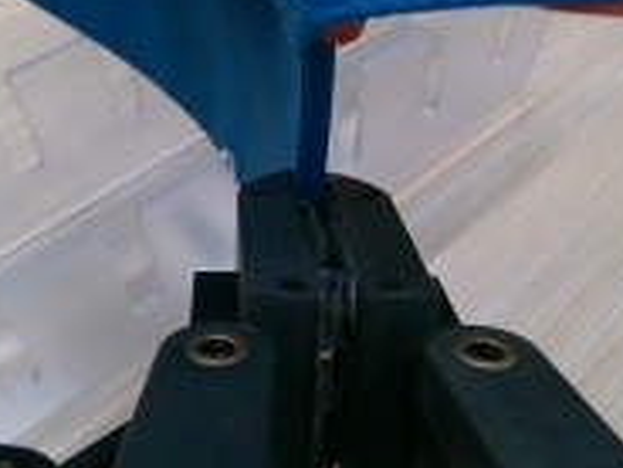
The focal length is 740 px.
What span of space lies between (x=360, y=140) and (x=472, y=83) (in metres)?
0.055

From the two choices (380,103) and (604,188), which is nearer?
(380,103)

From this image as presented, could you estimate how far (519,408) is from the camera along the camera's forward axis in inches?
2.68

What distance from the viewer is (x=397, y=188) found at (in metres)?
0.266

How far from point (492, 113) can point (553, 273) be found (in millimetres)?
75

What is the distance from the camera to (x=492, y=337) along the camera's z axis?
80 millimetres

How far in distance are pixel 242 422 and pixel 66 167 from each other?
0.187 m

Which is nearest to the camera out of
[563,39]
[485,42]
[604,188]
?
[485,42]

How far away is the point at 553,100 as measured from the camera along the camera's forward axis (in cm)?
30.1

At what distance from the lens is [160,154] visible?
0.850 feet

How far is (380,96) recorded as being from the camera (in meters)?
0.223

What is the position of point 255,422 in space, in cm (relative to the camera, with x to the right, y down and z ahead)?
(-0.5, 1.6, 6.3)

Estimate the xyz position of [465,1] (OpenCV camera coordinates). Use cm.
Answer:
(1.6, -2.4, 7.8)

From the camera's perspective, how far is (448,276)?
0.244 m

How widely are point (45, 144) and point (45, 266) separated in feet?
0.239

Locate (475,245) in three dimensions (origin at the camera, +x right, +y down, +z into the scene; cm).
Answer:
(5.4, 0.4, 25.3)

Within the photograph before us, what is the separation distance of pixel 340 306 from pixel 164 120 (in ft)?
0.585

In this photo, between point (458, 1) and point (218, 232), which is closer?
point (458, 1)

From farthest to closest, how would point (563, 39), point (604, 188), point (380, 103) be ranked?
point (563, 39), point (604, 188), point (380, 103)

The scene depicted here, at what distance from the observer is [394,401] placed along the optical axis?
8.4 cm

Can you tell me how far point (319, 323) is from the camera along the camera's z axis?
0.084m

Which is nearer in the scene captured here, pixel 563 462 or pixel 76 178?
pixel 563 462

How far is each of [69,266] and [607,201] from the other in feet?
0.627
